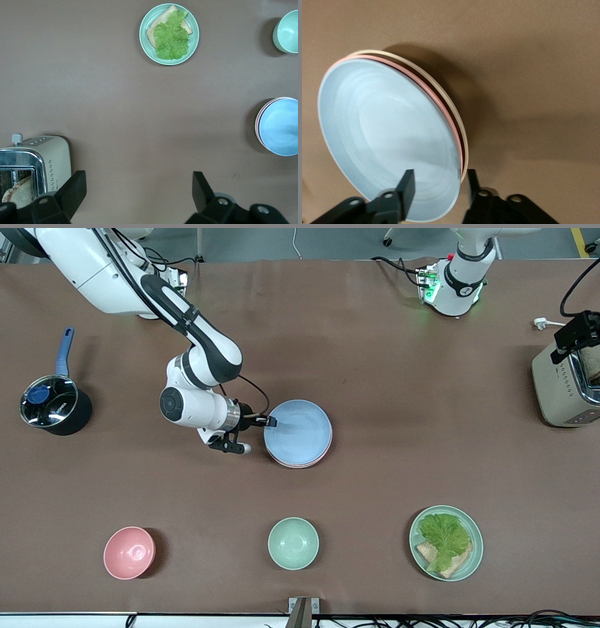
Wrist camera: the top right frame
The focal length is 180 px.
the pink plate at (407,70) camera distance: 15.0 centimetres.
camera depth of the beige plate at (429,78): 16.1 centimetres.
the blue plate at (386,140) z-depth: 22.8 centimetres.
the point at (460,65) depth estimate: 17.4 centimetres.
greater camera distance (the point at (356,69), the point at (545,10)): The point at (356,69).
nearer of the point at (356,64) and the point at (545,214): The point at (545,214).
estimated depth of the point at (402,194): 12.2 centimetres.
